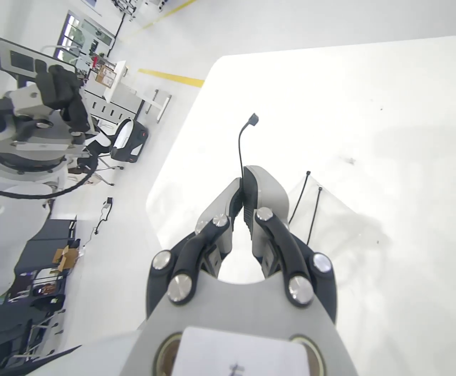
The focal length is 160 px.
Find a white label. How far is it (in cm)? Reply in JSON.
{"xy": [206, 351], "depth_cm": 4.4}
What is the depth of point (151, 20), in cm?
414.0
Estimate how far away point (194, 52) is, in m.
2.365
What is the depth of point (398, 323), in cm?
16.4
